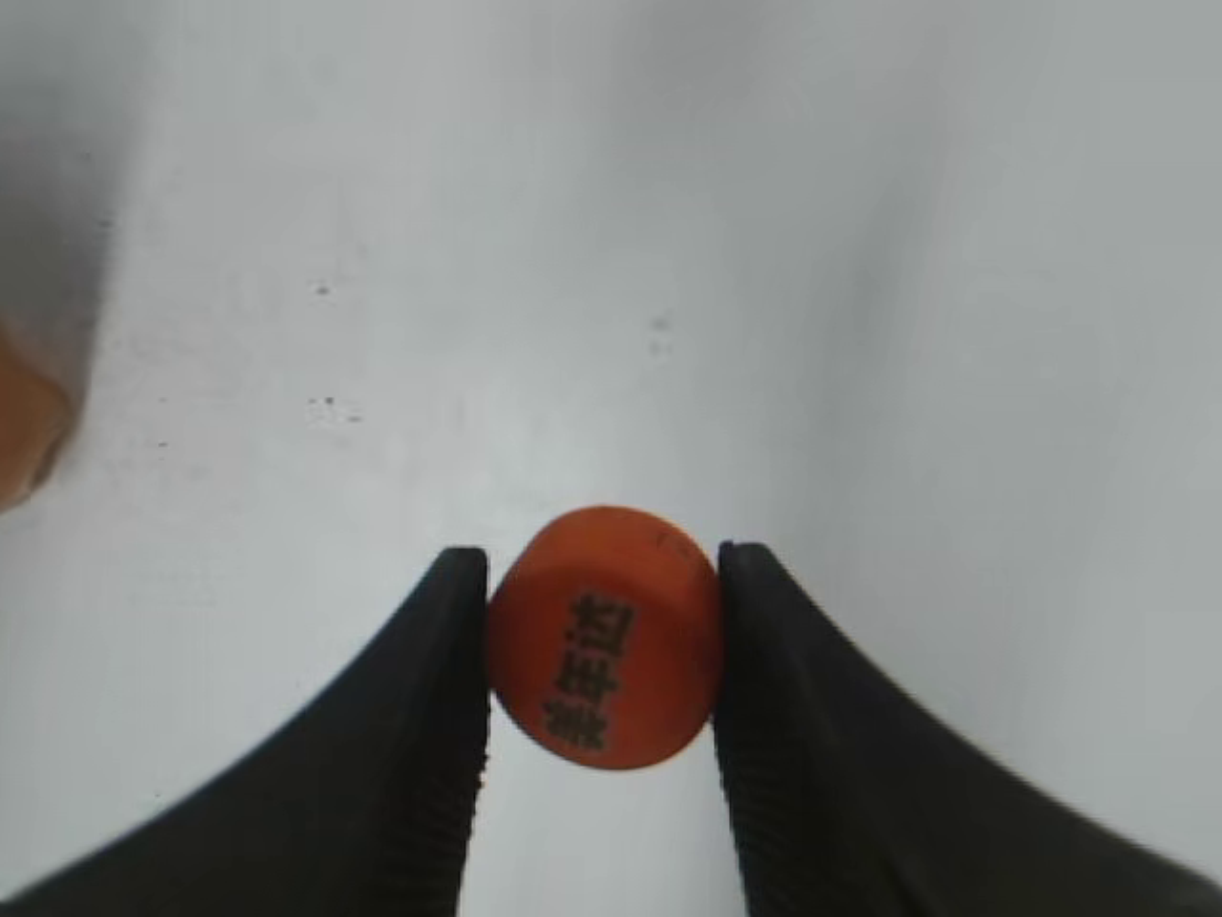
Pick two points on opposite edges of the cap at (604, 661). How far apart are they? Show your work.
True size ≈ 3.1 cm
Edges: (604, 507), (604, 768)
Size in the image = 768 − 507 = 261 px
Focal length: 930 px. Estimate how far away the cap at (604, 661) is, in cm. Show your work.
Distance from the camera = focal length × true size ÷ size in the image = 930 × 3.1 ÷ 261 = 11.0 cm
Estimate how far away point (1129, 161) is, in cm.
29.9
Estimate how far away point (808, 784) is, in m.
0.07
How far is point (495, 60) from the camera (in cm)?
28.9
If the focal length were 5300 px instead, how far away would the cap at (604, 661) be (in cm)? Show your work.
Distance from the camera = focal length × true size ÷ size in the image = 5300 × 3.1 ÷ 261 = 63.0 cm
